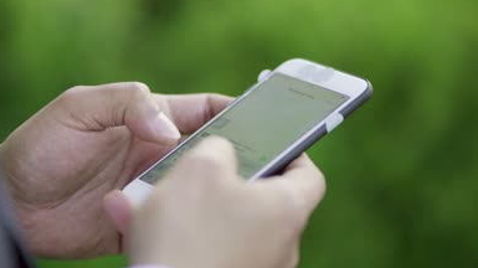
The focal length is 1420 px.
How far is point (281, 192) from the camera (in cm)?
56.9
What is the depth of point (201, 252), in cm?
52.7
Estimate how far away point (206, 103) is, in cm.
71.2
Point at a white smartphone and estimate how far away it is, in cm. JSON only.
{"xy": [272, 120], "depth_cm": 67.4}
